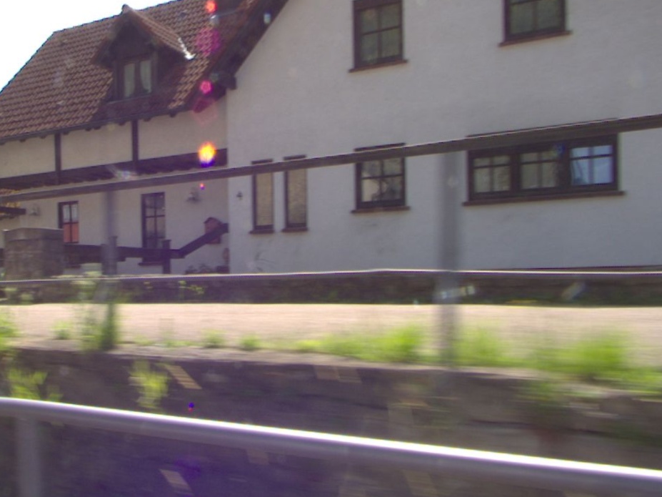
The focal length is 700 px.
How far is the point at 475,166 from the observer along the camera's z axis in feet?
43.2

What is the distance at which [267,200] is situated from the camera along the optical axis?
1597cm

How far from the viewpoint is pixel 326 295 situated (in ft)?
28.2

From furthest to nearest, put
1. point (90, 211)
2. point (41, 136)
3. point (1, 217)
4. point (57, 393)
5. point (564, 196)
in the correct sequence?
1. point (1, 217)
2. point (90, 211)
3. point (41, 136)
4. point (564, 196)
5. point (57, 393)

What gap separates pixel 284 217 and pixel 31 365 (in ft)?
34.0

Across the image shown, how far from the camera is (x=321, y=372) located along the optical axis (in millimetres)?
3203

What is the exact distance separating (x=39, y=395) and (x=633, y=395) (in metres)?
3.04

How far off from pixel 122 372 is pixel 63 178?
1424 centimetres

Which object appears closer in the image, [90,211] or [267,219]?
[267,219]

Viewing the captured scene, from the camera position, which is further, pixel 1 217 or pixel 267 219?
pixel 1 217

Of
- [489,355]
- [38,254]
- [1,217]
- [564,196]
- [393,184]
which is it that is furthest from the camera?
[1,217]

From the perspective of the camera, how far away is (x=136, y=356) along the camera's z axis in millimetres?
3737

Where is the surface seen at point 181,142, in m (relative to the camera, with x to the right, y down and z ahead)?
(-3.35, -2.30, 15.52)

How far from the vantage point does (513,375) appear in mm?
3036

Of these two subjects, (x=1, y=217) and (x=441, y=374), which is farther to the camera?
(x=1, y=217)

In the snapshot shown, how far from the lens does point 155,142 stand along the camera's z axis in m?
15.7

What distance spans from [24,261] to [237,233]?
16.9 feet

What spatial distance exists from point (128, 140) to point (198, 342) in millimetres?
12796

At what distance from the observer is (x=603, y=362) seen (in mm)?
3104

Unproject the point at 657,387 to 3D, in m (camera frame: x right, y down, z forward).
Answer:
(1.14, 0.48, 2.77)

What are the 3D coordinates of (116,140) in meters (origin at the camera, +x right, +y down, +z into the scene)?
(-5.06, -2.49, 16.13)

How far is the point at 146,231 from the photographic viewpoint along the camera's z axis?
17371 millimetres

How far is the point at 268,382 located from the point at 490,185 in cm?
1032
